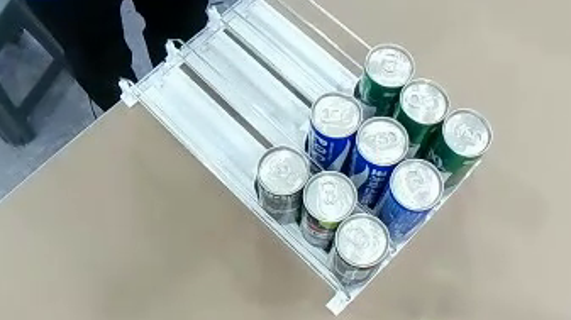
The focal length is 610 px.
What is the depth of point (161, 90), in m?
0.765
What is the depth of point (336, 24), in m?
0.794
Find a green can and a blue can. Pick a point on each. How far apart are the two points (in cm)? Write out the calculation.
Green can: pixel (388, 63), depth ~ 60.9 cm
Blue can: pixel (336, 110), depth ~ 59.5 cm
Gap across the image ~ 7.6 cm
Depth gap = 60.9 - 59.5 = 1.4 cm
Distance = sqrt(gap across the image**2 + depth gap**2) = sqrt(7.6**2 + 1.4**2) = 7.7 cm
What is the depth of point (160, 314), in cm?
66.8
